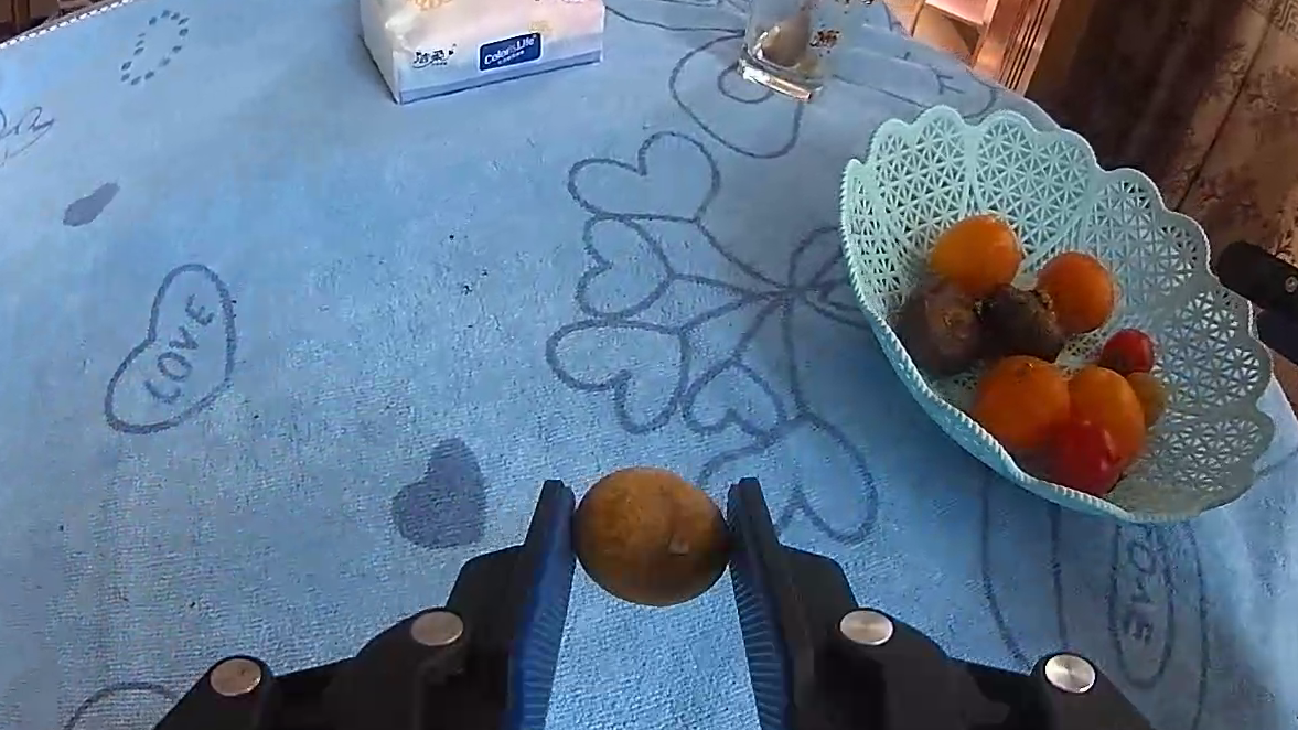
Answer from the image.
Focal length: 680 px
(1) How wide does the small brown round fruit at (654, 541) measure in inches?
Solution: 1.1
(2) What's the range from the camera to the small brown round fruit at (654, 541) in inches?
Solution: 4.3
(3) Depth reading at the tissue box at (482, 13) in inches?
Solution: 12.8
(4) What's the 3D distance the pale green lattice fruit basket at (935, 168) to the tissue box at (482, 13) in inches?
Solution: 9.6
